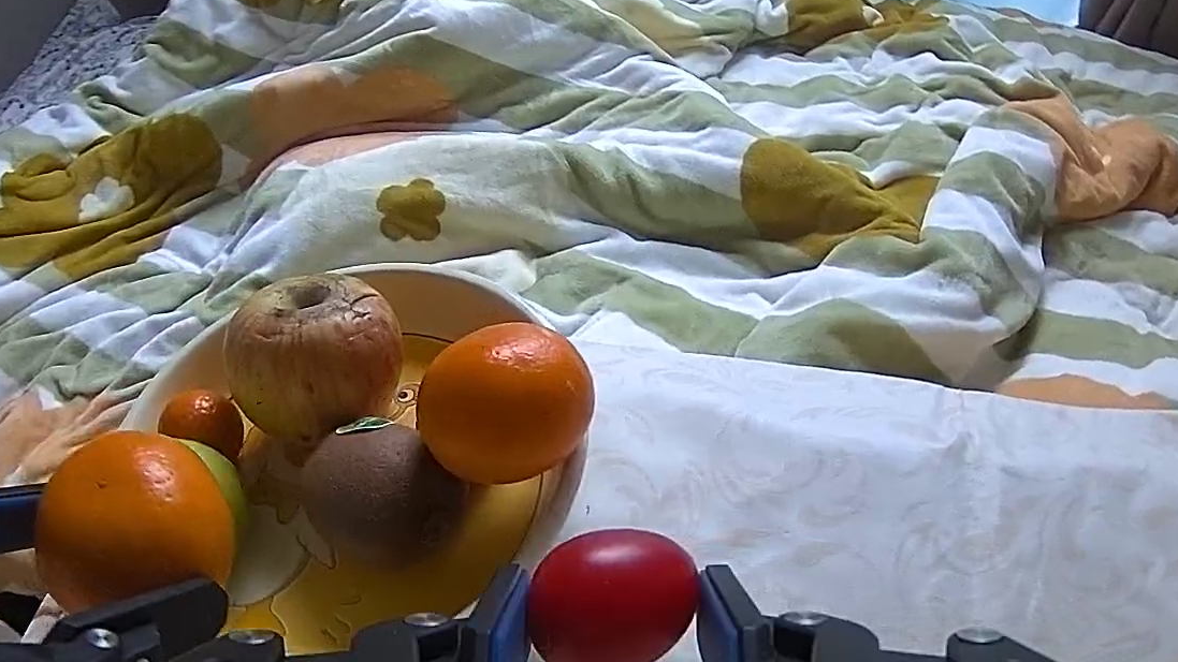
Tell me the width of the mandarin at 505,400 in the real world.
6 cm.
